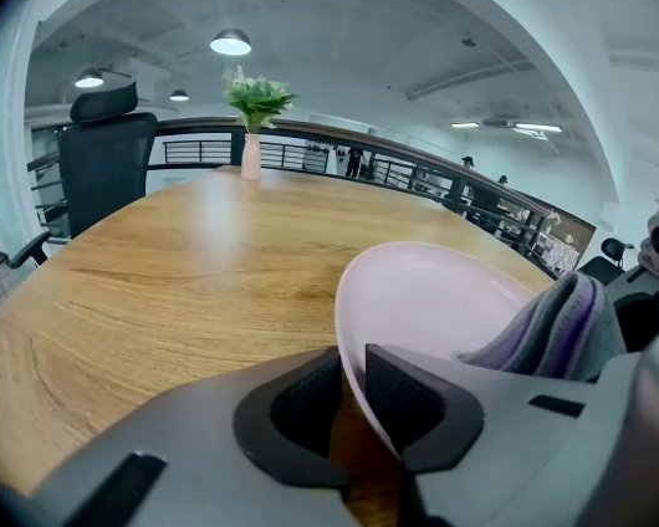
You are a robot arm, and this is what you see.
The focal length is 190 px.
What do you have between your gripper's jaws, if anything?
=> The edge of a pink plate
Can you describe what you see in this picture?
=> A wide-angle view shows a gripper at a wooden table with a pink plate, a striped grey and purple cloth and a vase of flowers, with office chairs and a railing beyond.
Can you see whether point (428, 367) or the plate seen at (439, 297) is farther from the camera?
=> The plate seen at (439, 297).
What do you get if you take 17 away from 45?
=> Taking 17 away from 45 leaves 28.
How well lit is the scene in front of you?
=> The scene is well lit, with ceiling lamps on and a soft shine on the tabletop.
